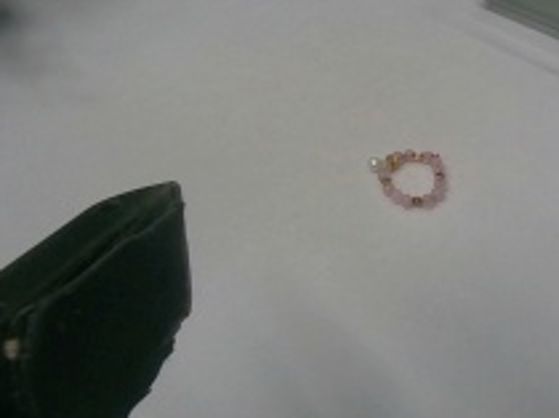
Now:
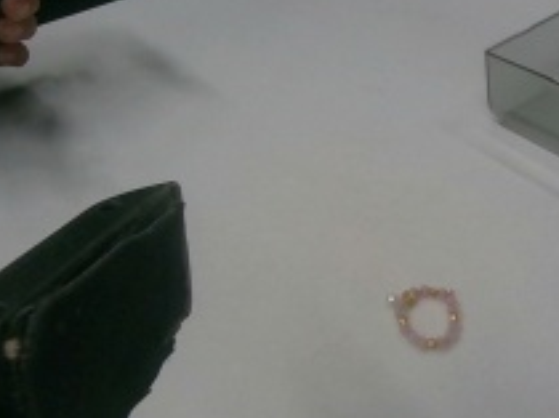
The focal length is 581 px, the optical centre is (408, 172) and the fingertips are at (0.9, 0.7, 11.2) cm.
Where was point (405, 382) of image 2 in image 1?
[389, 236]
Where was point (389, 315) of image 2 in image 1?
[372, 177]
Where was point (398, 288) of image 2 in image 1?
[380, 153]
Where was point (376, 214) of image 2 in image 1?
[357, 89]
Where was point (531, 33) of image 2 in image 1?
out of view
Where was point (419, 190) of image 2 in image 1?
[402, 67]
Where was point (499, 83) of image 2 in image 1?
out of view
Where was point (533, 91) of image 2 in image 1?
out of view
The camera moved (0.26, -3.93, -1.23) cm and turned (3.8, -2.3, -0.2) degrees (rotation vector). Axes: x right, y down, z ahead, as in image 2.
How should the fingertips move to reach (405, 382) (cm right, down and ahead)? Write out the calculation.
Match in image 1: (389, 236)
Lens distortion: small
With the camera's turn undone = (389, 236) rotated by (-3.8, 2.3, 0.2) degrees = (412, 275)
Parallax in y = 275 - 382 = -107 px
Pixels from centre = 275 - 172 = 103 px
Depth = (focal length * move down - pixels from centre * move ahead) / parallax = (581 * (-3.93) - 103 * (-1.23)) / (-107) = (-2283.33 - (-126.69)) / (-107) = -2156.64 / (-107) = 20.2 cm
Right of the camera = (x - centre x) * depth / focal length = (405 - 408) * 20.2 / 581 = -0.1 cm
Down from the camera = (y - centre y) * depth / focal length = (382 - 172) * 20.2 / 581 = 7.3 cm
Offset = (right, down, depth) - fingertips = (-0.1, 7.3, 20.2) - (0.9, 0.7, 11.2) = (-1.0, 6.6, 9.0) cm
Is that point where the fingertips would close? no
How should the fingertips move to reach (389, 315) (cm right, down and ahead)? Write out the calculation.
Match in image 1: (372, 177)
Lens distortion: small
With the camera's turn undone = (372, 177) rotated by (-3.8, 2.3, 0.2) degrees = (395, 215)
Parallax in y = 215 - 315 = -100 px
Pixels from centre = 215 - 172 = 43 px
Depth = (focal length * move down - pixels from centre * move ahead) / parallax = (581 * (-3.93) - 43 * (-1.23)) / (-100) = (-2283.33 - (-52.89)) / (-100) = -2230.44 / (-100) = 22.3 cm
Right of the camera = (x - centre x) * depth / focal length = (389 - 408) * 22.3 / 581 = -0.7 cm
Down from the camera = (y - centre y) * depth / focal length = (315 - 172) * 22.3 / 581 = 5.5 cm
Offset = (right, down, depth) - fingertips = (-0.7, 5.5, 22.3) - (0.9, 0.7, 11.2) = (-1.6, 4.8, 11.1) cm
Is that point where the fingertips would close? no
